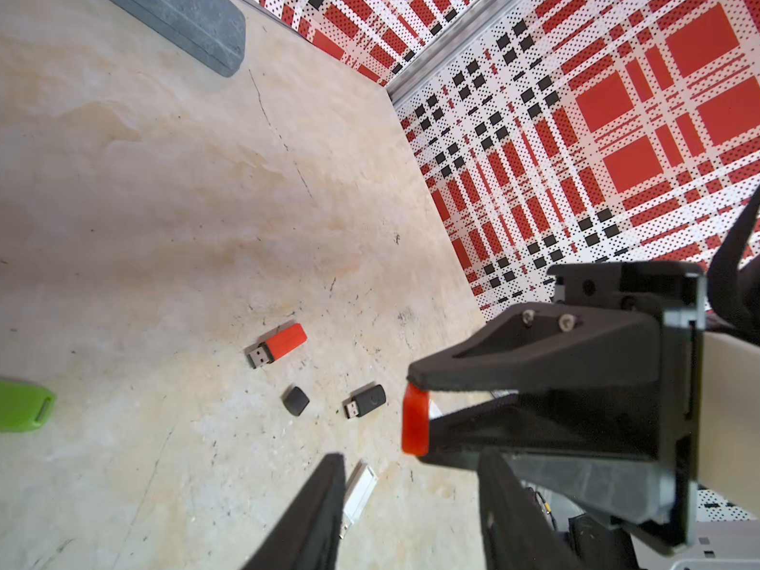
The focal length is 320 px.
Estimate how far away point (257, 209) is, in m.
0.301
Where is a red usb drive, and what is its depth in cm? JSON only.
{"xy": [287, 340], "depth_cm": 26.9}
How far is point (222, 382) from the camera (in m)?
0.225
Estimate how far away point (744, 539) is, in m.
0.312
